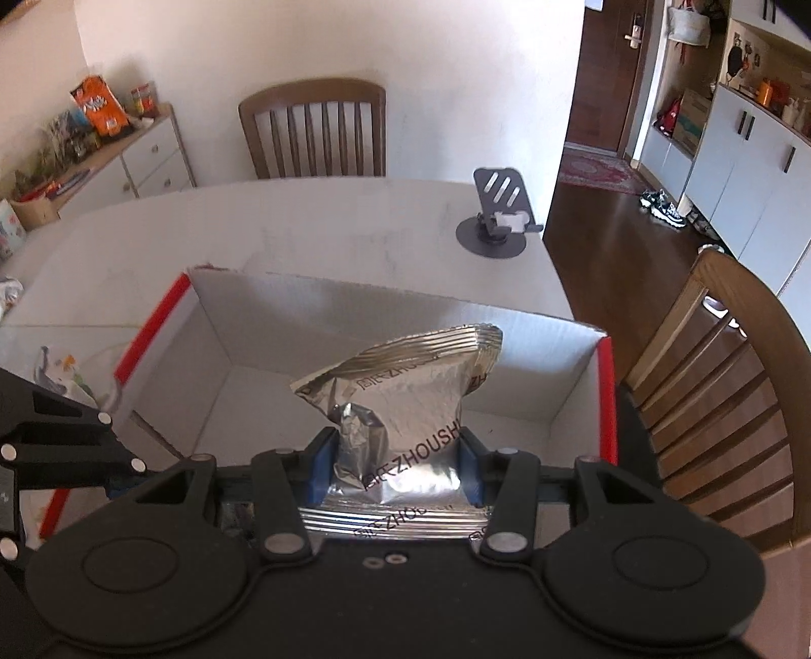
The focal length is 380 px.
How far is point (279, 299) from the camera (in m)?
0.236
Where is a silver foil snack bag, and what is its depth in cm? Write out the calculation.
Pixel: (393, 399)
Endpoints: (393, 340), (422, 502)
Span in the image = √((422 − 393)² + (502 − 340)²) = 165 px
Actual span ≈ 6.0 cm
Depth = focal length × actual span ÷ span in the image = 380 × 6.0 ÷ 165 = 13.8 cm
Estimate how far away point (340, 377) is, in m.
0.138
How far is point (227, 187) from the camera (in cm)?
52.3
